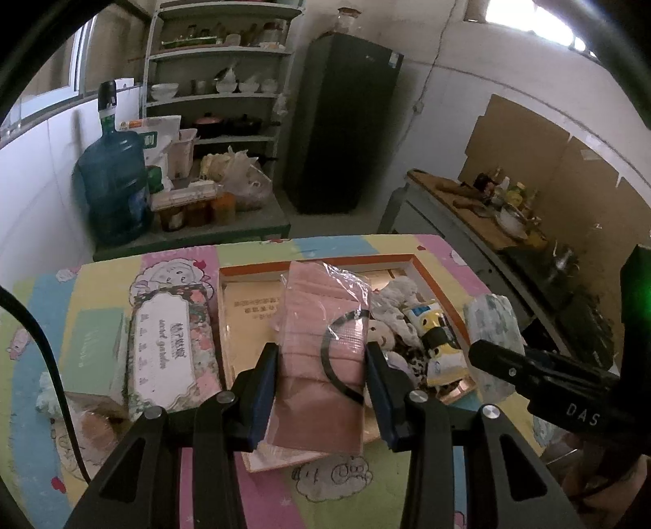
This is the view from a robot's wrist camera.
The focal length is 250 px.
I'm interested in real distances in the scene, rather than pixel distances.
Give me the direct distance from the point at (329, 423) to the point at (292, 267). Answer in a sentence. -> It's about 0.081 m.
What is the distance between the camera and the point at (329, 423)? Answer in a sentence. -> I'd estimate 0.095 m.
How far is the point at (310, 120) from me, looking through this camera? Tell me briefly. -> About 1.466 m.
Does the camera see the point at (175, 282) at a greater distance than the point at (503, 167)? (yes/no) -> no
Please identify which of the point at (292, 267) and the point at (381, 262) is nearest the camera. Tell me briefly. -> The point at (292, 267), by the look of it.
Judging from the image, how far is the point at (310, 120) from the point at (175, 282)? Answer in a sentence. -> The distance is about 1.639 m.
I need the actual distance from the point at (503, 167) to the point at (442, 146), not the on-screen one. Tell me briefly. -> Around 0.504 m.
